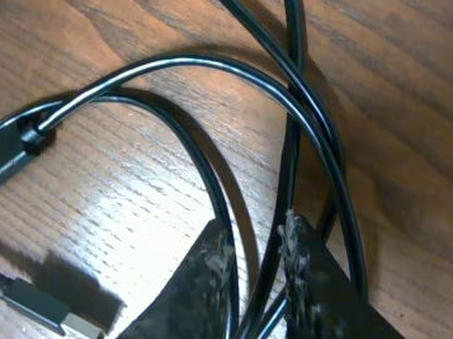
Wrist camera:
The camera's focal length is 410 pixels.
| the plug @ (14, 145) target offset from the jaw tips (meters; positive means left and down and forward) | 0.078, -0.004, 0.048 |
